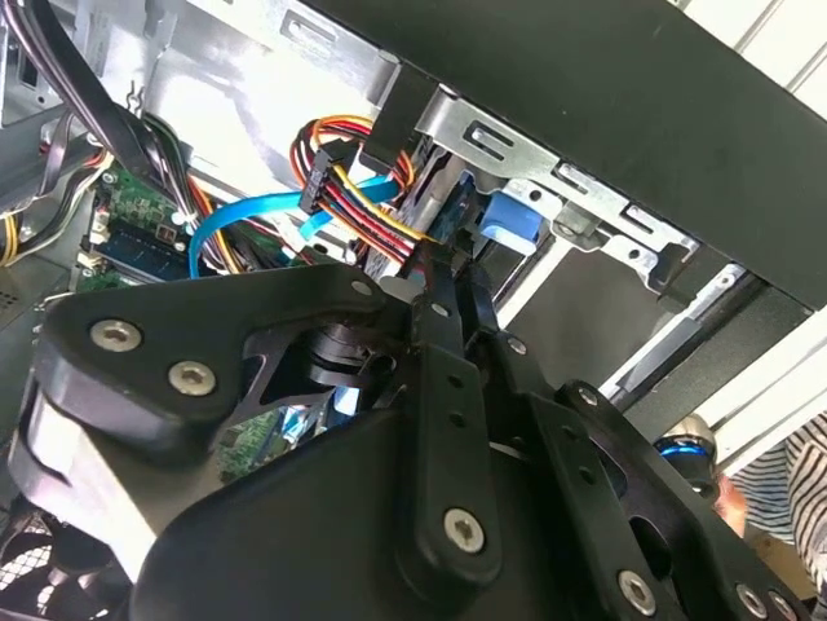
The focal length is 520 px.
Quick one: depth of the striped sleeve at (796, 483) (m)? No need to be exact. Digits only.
0.63

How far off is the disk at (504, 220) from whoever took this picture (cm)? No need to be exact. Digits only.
14

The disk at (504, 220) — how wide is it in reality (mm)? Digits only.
17

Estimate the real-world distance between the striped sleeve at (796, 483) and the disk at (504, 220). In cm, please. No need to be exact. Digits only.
70

